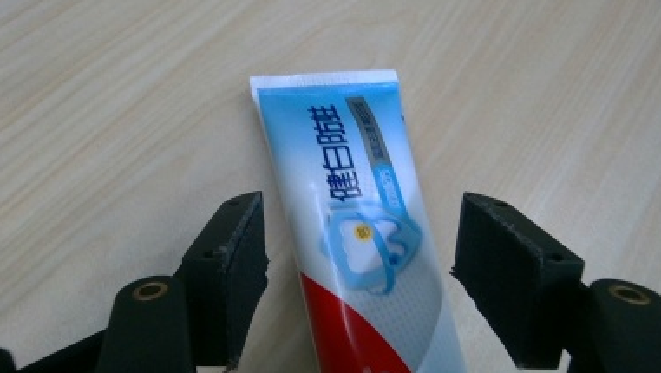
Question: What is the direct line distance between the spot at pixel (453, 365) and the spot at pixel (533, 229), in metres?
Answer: approx. 0.048 metres

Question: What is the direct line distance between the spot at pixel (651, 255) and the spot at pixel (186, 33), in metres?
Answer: approx. 0.207 metres

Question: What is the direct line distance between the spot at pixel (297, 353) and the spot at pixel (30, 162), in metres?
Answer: approx. 0.117 metres

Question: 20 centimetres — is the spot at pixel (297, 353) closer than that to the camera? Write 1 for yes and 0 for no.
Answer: 1

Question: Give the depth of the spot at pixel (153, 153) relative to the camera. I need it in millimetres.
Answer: approx. 140 millimetres

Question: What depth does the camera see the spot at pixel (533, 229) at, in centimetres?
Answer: approx. 7.8 centimetres

